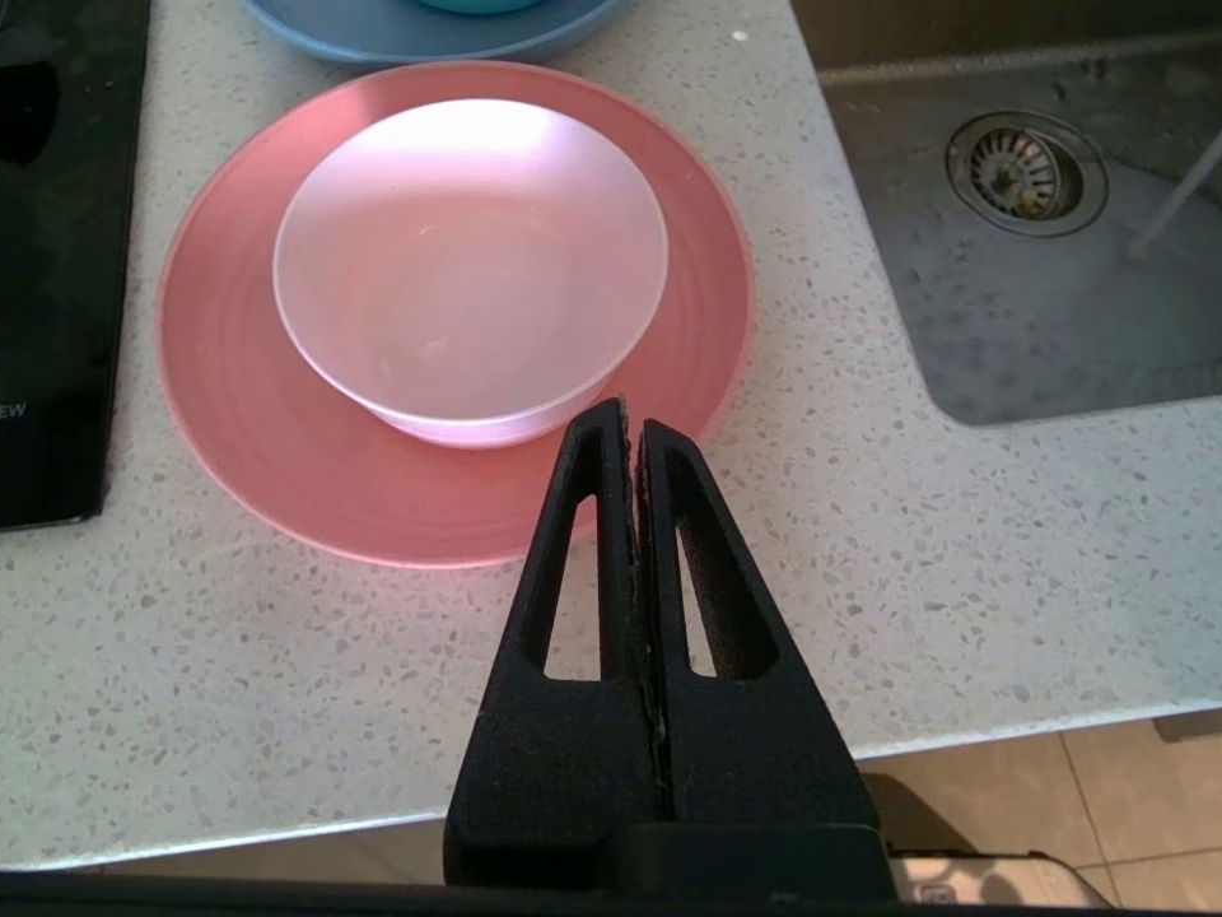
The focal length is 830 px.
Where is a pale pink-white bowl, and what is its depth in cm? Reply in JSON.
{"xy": [471, 269], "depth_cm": 28.4}
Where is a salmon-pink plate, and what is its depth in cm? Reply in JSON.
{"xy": [299, 460], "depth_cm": 25.5}
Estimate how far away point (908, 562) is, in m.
0.260
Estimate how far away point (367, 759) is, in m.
0.241
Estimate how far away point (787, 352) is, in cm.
28.9
